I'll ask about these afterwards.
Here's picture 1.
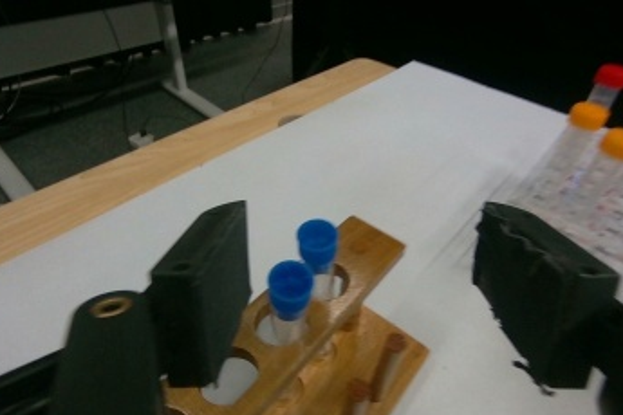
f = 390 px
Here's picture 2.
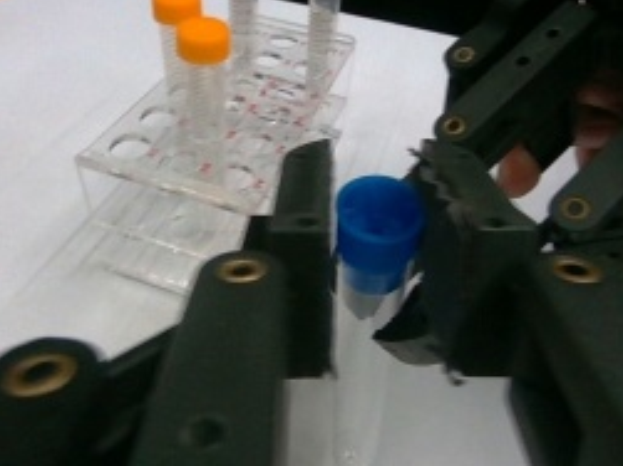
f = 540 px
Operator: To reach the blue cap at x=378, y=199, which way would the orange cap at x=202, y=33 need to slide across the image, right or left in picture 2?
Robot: right
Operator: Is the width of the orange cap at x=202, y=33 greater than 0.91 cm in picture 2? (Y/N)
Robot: Y
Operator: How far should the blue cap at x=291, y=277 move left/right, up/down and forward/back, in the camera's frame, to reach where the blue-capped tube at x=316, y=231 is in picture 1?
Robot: 0.8 cm to the right, 1.5 cm up and 1.8 cm forward
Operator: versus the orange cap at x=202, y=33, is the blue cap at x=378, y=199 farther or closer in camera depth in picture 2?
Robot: closer
